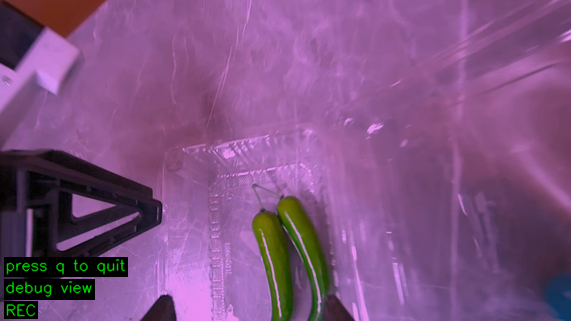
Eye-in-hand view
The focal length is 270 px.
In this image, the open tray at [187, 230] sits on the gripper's left.
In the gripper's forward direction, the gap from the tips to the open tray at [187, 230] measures fourteen centimetres.
